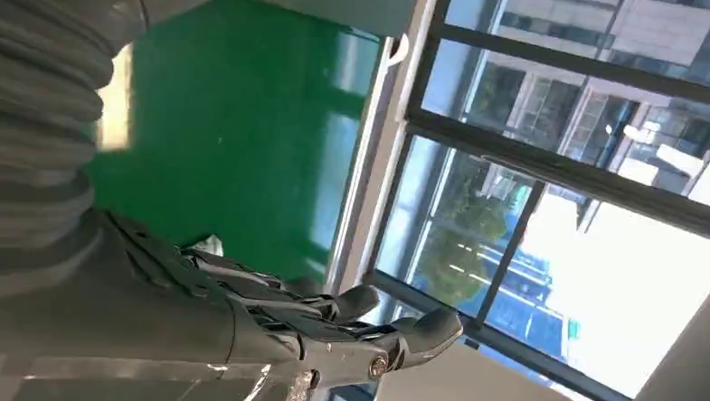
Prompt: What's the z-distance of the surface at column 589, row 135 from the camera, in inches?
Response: 97.4 inches.

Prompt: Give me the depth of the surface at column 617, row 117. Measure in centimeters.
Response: 237.8 centimeters.

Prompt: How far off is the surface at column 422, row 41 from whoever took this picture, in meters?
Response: 2.753 meters.

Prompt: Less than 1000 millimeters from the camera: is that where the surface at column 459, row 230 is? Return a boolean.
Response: False

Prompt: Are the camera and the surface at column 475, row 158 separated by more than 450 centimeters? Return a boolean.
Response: False

